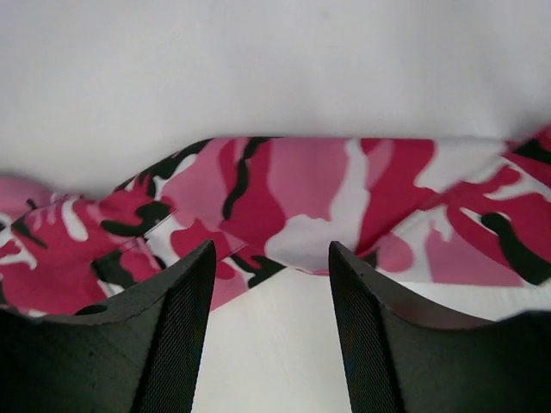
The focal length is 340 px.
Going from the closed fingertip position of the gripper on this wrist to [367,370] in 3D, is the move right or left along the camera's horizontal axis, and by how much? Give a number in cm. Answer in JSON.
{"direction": "right", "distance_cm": 2.7}

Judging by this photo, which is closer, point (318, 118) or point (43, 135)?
point (318, 118)

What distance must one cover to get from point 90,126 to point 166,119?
4.01 inches

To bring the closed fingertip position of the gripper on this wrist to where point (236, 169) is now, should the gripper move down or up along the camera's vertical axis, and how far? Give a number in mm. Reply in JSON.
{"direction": "up", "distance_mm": 52}

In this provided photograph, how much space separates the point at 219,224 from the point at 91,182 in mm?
177

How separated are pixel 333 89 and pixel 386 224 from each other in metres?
0.124

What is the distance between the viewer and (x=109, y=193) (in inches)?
15.09

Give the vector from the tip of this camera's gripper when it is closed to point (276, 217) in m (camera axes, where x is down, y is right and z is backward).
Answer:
(-0.008, 0.003, -0.163)

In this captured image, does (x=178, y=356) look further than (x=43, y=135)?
No

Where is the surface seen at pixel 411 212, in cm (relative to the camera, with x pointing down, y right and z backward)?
(0.6, 11.1, -27.9)

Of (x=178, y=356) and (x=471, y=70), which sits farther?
(x=471, y=70)

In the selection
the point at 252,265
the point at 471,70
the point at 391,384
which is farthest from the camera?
the point at 252,265

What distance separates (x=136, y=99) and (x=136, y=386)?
0.344m

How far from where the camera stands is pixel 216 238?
0.335 metres

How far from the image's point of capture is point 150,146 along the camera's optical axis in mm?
357

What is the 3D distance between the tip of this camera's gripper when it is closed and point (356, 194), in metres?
0.158

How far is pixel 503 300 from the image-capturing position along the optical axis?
271mm

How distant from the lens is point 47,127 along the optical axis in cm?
39.9

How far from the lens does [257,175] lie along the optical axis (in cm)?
30.8

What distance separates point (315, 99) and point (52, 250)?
0.313 meters

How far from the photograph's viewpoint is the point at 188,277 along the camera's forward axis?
104 millimetres

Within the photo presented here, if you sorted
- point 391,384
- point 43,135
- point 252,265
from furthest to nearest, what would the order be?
point 43,135 > point 252,265 > point 391,384

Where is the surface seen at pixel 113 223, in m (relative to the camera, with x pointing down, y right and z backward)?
(0.018, -0.171, -0.350)

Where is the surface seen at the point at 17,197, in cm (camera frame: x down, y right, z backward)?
(-1.0, -30.4, -39.0)

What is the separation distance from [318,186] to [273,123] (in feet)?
0.240

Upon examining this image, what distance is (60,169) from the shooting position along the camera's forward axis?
1.318 feet

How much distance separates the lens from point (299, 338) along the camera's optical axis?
0.335 m
